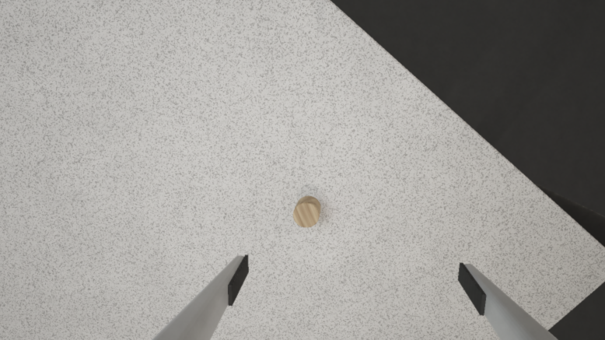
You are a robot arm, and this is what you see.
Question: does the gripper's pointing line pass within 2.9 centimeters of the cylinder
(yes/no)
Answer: no

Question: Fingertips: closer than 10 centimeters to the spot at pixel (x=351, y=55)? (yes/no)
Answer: no

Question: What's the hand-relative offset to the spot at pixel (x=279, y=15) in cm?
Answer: 7.6 centimeters left / 17.4 centimeters up / 25.3 centimeters forward

